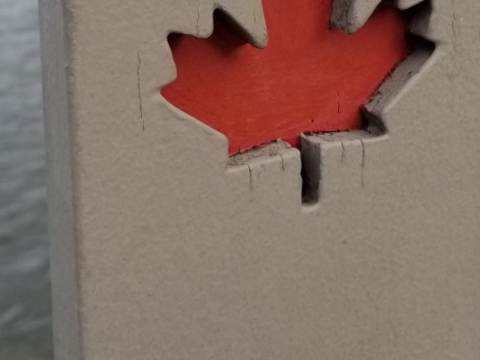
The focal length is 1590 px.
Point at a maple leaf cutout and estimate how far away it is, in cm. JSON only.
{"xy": [290, 56], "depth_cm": 48.1}
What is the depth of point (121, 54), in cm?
44.1
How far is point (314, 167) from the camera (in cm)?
48.2
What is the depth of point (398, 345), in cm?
50.5
